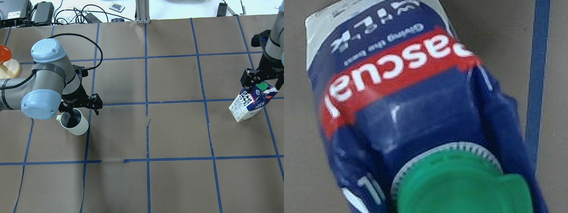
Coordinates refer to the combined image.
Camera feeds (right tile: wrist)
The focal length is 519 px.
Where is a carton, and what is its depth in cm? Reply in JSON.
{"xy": [408, 97], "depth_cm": 14.1}
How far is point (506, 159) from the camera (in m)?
0.138
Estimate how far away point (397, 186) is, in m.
0.137
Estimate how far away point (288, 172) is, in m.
0.327
